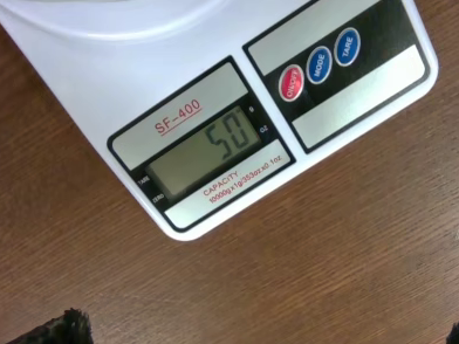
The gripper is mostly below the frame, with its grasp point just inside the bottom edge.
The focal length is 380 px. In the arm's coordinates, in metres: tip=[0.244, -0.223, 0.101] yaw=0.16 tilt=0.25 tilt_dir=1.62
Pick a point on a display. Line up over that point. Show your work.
Display: pixel (226, 138)
Spot straight below the gripper: (268, 224)
Error right in the image ~ -0.020 m
Error up in the image ~ 0.047 m
Image right, in the arm's axes = (cos(yaw), sin(yaw)) = (cos(0.16), sin(0.16)) = (0.987, 0.159)
Image up, in the arm's axes = (-sin(yaw), cos(yaw)) = (-0.159, 0.987)
Move = error right * image right + error up * image up = -0.020 * (0.987, 0.159) + 0.047 * (-0.159, 0.987) = (-0.027, 0.043) m
Goal = tip + move = (0.244, -0.223) + (-0.027, 0.043) = (0.217, -0.180) m
Length of the move = sqrt((-0.027)**2 + 0.043**2) = 0.051 m
Already lined up (within 0.02 m)? 0.051 >= 0.02, so no
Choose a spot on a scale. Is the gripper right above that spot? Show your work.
Scale: pixel (217, 87)
Spot straight below the gripper: (268, 224)
Error right in the image ~ -0.023 m
Error up in the image ~ 0.069 m
Image right, in the arm's axes = (cos(yaw), sin(yaw)) = (cos(0.16), sin(0.16)) = (0.987, 0.159)
Image up, in the arm's axes = (-sin(yaw), cos(yaw)) = (-0.159, 0.987)
Move = error right * image right + error up * image up = -0.023 * (0.987, 0.159) + 0.069 * (-0.159, 0.987) = (-0.034, 0.064) m
Goal = tip + move = (0.244, -0.223) + (-0.034, 0.064) = (0.210, -0.159) m
Length of the move = sqrt((-0.034)**2 + 0.064**2) = 0.072 m
Lined up (within 0.02 m)? 0.072 >= 0.02, so no
